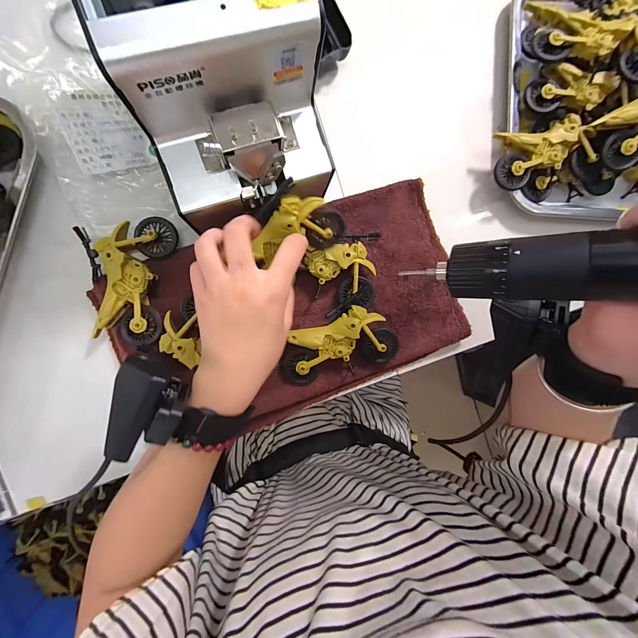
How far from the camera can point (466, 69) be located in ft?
1.150

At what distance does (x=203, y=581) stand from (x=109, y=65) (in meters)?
0.358

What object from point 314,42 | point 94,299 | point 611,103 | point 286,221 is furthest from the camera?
point 611,103

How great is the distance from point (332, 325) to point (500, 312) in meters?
0.142

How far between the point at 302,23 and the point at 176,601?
390 mm

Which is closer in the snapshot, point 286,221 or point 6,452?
point 286,221

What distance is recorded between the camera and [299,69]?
0.193 metres

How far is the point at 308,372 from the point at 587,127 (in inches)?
14.80

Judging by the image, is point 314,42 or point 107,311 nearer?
point 314,42

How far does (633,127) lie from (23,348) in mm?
636

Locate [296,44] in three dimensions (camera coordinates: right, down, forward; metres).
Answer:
(-0.014, -0.165, 0.176)

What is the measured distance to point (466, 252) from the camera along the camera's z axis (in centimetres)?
16.9

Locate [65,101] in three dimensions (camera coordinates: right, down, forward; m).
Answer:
(-0.221, -0.189, 0.254)

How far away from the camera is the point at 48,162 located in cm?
26.1

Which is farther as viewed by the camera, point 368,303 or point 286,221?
point 368,303

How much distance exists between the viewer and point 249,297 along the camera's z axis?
218 mm

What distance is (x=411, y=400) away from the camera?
0.801m

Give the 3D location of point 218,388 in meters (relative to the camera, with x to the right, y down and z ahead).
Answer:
(-0.075, 0.052, 0.218)

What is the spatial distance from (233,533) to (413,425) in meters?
0.606

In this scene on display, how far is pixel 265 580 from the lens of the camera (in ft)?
0.689

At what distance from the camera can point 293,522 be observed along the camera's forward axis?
260mm

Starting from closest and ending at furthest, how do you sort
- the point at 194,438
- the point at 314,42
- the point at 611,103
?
the point at 314,42 → the point at 194,438 → the point at 611,103

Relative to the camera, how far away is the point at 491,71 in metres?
0.334
